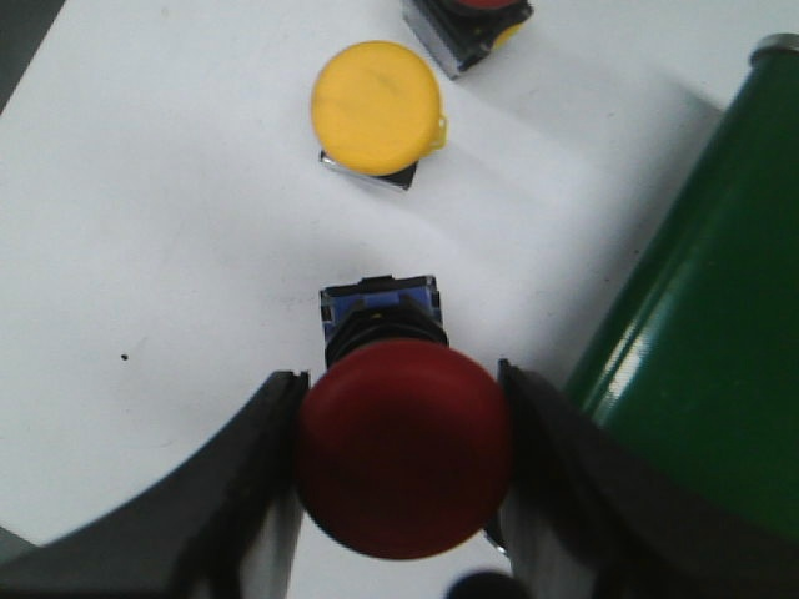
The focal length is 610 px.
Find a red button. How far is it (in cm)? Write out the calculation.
Position in the image: (403, 454)
Endpoints: (403, 340), (403, 558)
Apparent size = 558 - 340 = 218 px
Physical size ≈ 3.6 cm
Distance from the camera = focal length · physical size / apparent size = 610 · 3.6 / 218 = 10.1 cm
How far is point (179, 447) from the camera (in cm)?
25.6
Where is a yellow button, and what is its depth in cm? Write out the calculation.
Position in the image: (376, 102)
Endpoints: (355, 45), (397, 171)
Apparent size = √((397 - 355)² + (171 - 45)²) = 133 px
Physical size ≈ 3.8 cm
Distance from the camera = focal length · physical size / apparent size = 610 · 3.8 / 133 = 17.4 cm
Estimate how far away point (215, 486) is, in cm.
7.7
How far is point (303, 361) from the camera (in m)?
0.256
